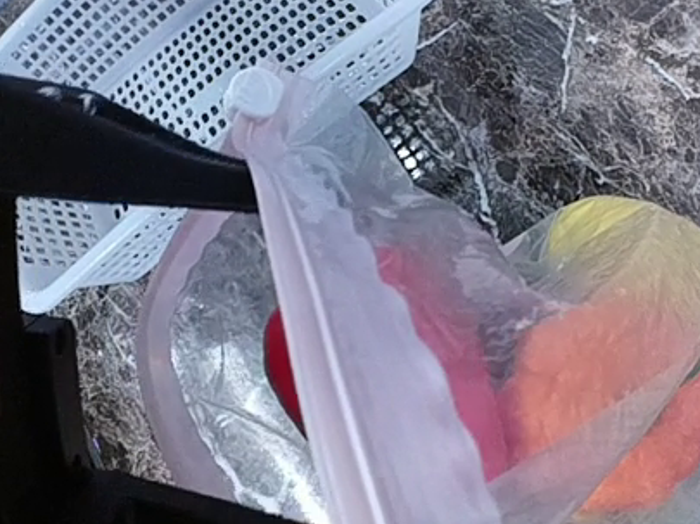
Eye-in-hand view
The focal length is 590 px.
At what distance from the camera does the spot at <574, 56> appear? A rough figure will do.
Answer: ~371 millimeters
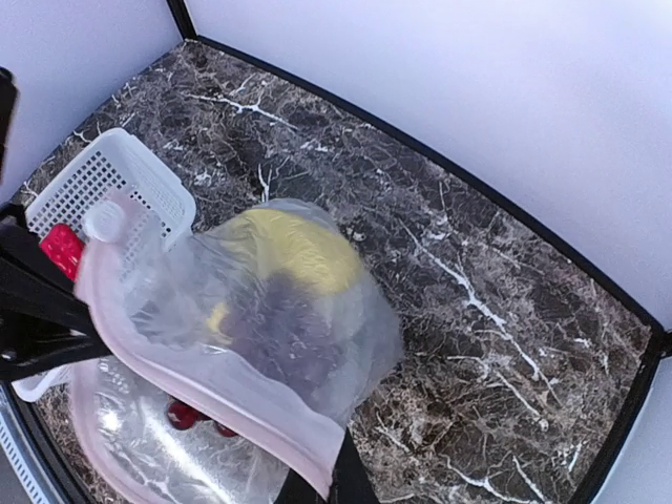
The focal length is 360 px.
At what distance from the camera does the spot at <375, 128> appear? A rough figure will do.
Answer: ~547 millimeters
